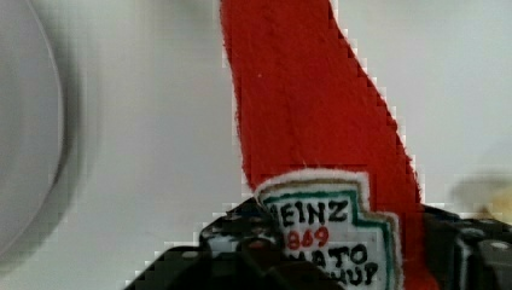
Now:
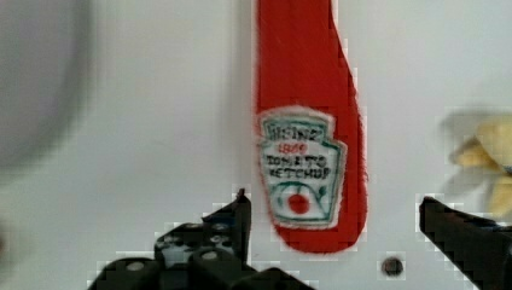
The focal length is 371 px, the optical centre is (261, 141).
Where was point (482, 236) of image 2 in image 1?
on the gripper
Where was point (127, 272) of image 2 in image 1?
on the gripper
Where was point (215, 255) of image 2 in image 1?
on the gripper
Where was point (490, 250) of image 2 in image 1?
on the gripper
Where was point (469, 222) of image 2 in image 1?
on the gripper
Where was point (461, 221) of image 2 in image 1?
on the gripper
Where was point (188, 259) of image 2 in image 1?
on the gripper
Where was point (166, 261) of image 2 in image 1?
on the gripper
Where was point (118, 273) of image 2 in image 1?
on the gripper
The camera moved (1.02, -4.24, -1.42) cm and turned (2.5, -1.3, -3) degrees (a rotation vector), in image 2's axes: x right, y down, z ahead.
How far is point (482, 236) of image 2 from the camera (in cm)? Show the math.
In image 1: it moves with the camera, so can't triangulate
Depth ≈ 12.5 cm
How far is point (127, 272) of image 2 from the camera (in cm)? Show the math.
In image 1: it moves with the camera, so can't triangulate
Depth ≈ 9.4 cm
